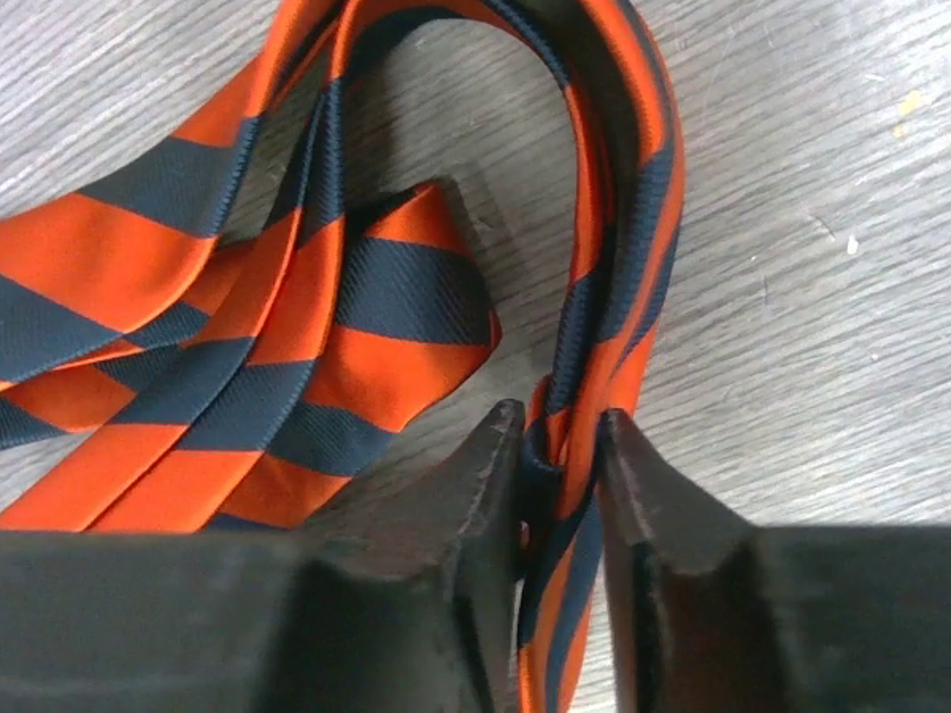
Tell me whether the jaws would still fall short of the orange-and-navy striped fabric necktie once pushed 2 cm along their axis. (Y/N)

N

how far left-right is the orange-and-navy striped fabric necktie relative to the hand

6.7 cm to the left

